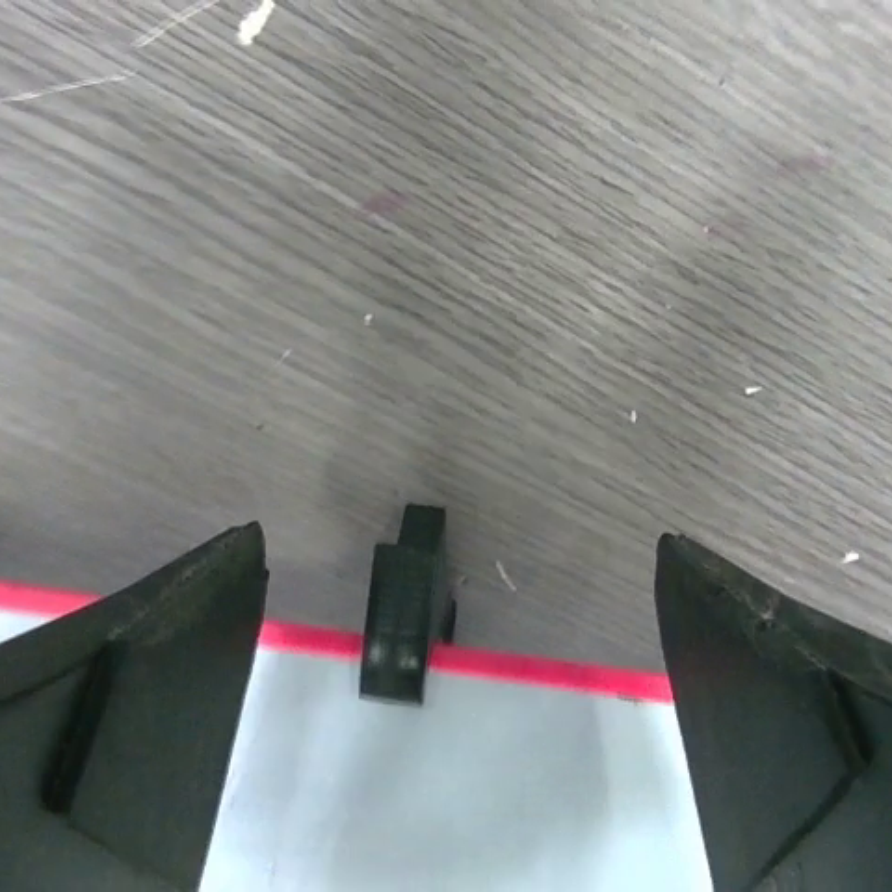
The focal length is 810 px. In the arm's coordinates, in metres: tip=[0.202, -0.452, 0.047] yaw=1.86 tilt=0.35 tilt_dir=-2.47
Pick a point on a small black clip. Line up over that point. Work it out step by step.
Small black clip: at (409, 621)
Spot straight below the gripper: (478, 464)
Offset right in the image ≈ -0.010 m
Offset up in the image ≈ -0.019 m
Image right, in the arm's axes = (cos(yaw), sin(yaw)) = (cos(1.86), sin(1.86)) = (-0.285, 0.958)
Image up, in the arm's axes = (-sin(yaw), cos(yaw)) = (-0.958, -0.285)
Move = offset right × image right + offset up × image up = -0.010 × (-0.285, 0.958) + (-0.019) × (-0.958, -0.285) = (0.021, -0.004) m
Goal = tip + move = (0.202, -0.452) + (0.021, -0.004) = (0.223, -0.456) m
Length of the move = √(0.021² + (-0.004)²) = 0.021 m
Lined up already (within 0.02 m)? 0.021 ≥ 0.02, so no
